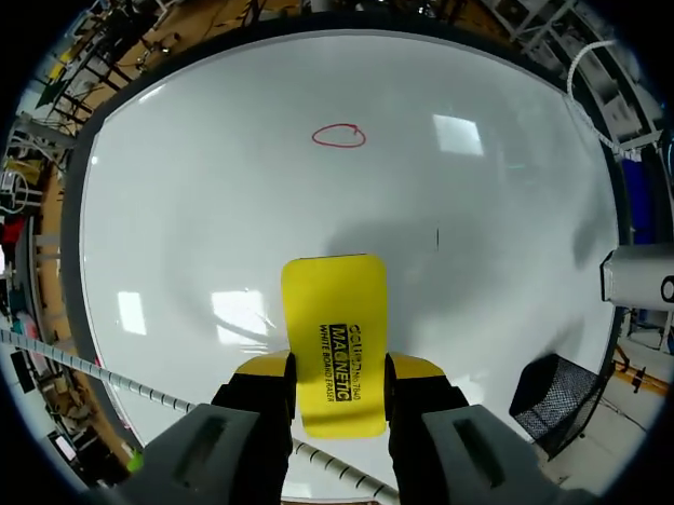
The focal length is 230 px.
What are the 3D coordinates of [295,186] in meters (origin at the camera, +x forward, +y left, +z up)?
(0.163, 0.031, 0.049)

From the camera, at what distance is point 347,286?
0.095 metres

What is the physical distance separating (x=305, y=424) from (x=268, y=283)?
0.102m

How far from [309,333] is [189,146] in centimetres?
19.7

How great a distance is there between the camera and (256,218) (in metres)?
0.163

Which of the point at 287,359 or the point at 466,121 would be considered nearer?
the point at 287,359

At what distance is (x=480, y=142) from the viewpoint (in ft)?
0.526

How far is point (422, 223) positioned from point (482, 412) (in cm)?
13.7

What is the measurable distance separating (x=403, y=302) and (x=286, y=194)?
0.118m

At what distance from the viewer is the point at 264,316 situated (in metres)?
0.163

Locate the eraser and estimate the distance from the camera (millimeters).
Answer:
(335, 317), 94 millimeters

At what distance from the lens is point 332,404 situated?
94mm

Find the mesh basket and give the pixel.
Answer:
[551, 403]

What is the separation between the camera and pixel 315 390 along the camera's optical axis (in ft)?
0.309

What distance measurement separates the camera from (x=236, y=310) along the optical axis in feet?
0.536

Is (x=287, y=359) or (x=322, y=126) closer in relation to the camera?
(x=287, y=359)

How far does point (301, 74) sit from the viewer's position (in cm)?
16.2

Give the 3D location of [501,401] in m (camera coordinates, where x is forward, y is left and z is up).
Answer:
(0.161, -0.183, -0.166)
